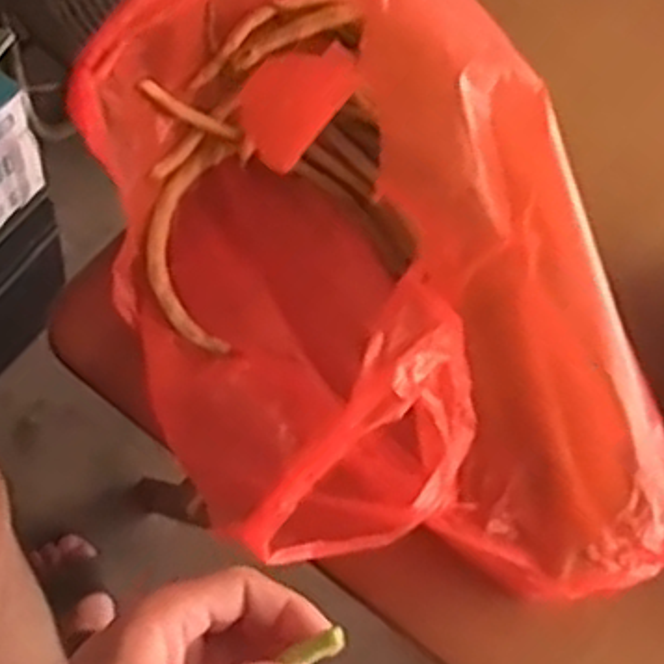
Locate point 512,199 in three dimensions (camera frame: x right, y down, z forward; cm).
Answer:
(7.8, -5.9, 50.7)

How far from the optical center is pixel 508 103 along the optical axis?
1.635ft

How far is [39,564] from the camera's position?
978 millimetres

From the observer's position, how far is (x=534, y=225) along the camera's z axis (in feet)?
1.69

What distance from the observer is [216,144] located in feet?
2.13

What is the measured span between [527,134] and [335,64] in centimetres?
9.0

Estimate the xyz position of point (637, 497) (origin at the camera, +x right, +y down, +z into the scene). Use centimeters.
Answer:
(13.2, 7.3, 51.6)

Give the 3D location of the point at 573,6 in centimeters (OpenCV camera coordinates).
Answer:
(16.6, -23.0, 81.3)

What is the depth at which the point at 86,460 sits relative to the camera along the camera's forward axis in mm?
1155

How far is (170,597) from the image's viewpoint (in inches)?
17.56

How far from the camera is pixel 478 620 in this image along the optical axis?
572 mm

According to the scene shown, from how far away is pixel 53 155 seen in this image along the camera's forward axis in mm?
1178

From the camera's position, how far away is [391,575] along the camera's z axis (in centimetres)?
57.9
